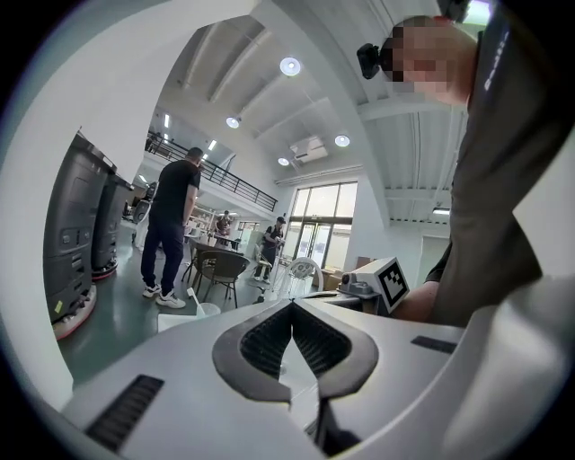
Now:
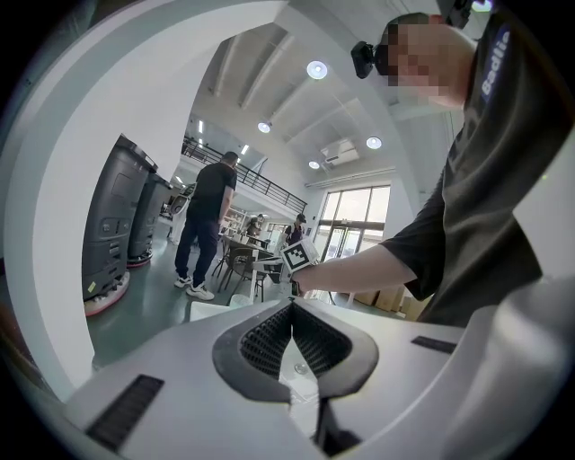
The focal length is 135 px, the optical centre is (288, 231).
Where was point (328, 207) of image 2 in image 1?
[298, 203]
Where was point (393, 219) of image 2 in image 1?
[361, 214]
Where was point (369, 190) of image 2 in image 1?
[337, 187]
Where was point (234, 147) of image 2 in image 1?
[201, 143]
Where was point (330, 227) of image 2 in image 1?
[300, 223]
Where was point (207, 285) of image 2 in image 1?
[176, 292]
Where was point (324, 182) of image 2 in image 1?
[294, 179]
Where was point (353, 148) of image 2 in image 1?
[322, 146]
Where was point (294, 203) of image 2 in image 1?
[264, 200]
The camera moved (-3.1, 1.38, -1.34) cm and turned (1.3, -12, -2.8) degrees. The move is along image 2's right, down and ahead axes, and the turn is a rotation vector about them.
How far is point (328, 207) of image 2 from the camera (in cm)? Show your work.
In image 1: (298, 203)
Lens distortion: small
Without the rotation = (298, 203) rotated by (-1.3, 12, 2.8) degrees = (329, 206)
Parallax in x = 329 - 328 = 1 px, too small to triangulate
Depth ≈ 657.2 cm
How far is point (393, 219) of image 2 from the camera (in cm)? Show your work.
In image 1: (361, 214)
Lens distortion: too large to triangulate
Depth ≈ 379.8 cm
